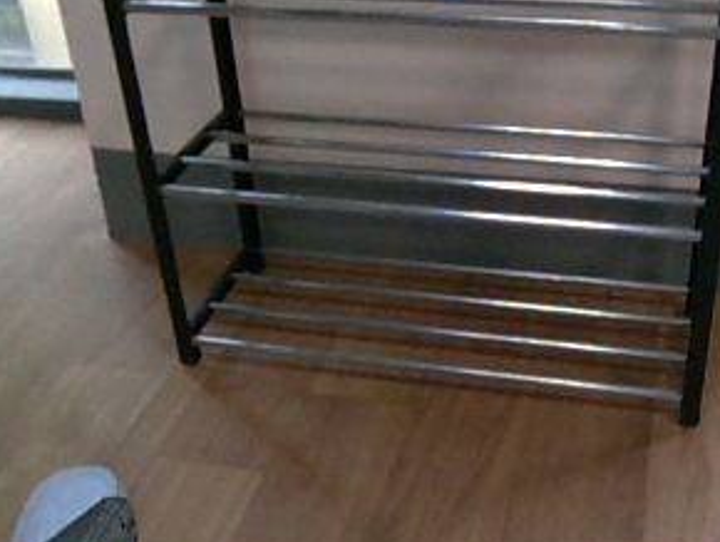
- By what amount is pixel 542,314 deeper than pixel 626,493? I need it in inches.
- about 9.4 inches
- How far is pixel 361,503 located from pixel 73,384? I need it in inches.
- about 13.5 inches
- Estimate depth: pixel 135,336. I need it in inches.
- about 41.7 inches
- From where the camera stands, is pixel 73,384 or pixel 701,205 closer?
- pixel 701,205
- Would you say pixel 691,212 is behind pixel 361,503, depth-wise, from the camera's view?
- yes
